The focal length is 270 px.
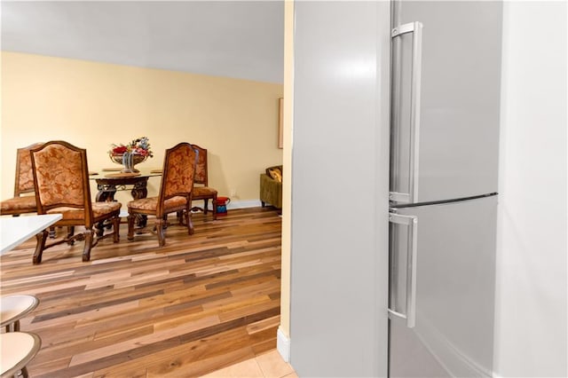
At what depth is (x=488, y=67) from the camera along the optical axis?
1.05 metres

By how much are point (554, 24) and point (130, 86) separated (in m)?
4.95

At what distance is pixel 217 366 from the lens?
137 cm

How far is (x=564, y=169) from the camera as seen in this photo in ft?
3.11

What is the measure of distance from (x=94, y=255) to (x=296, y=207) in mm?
2647

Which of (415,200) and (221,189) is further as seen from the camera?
(221,189)

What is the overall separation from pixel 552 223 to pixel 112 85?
17.2 ft

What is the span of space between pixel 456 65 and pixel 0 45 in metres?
5.29

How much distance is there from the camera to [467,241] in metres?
1.04

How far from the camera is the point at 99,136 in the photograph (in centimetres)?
427

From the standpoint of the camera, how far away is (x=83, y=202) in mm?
2633

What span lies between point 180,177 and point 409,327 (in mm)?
3078

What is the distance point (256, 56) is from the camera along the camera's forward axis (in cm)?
389

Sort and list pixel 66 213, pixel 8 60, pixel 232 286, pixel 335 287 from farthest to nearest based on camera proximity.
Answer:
pixel 8 60 > pixel 66 213 > pixel 232 286 > pixel 335 287

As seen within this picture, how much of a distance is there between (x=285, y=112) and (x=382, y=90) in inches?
24.7

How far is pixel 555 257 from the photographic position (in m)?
0.99

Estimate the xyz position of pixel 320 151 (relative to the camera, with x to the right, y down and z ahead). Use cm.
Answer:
(15, -15, 109)

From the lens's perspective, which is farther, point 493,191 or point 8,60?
point 8,60

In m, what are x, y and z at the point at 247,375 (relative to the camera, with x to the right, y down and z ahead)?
(-0.18, 0.91, 1.31)

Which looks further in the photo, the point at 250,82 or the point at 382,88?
the point at 250,82

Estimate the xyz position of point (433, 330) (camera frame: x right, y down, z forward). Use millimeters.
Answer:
(529, 501, 954)

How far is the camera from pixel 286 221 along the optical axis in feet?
4.58

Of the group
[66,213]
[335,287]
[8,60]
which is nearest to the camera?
[335,287]
